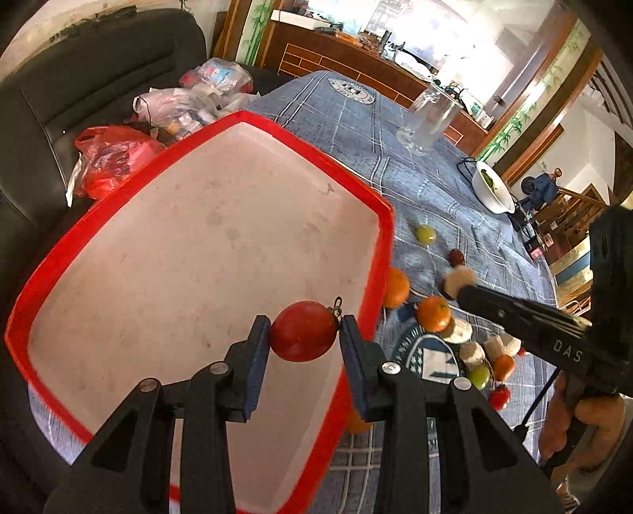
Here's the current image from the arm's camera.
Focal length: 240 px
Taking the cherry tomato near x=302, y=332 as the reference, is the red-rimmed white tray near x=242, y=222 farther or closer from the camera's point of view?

farther

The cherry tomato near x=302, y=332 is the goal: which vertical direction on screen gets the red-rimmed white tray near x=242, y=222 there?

down

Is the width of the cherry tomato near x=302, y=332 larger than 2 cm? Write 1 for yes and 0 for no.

1

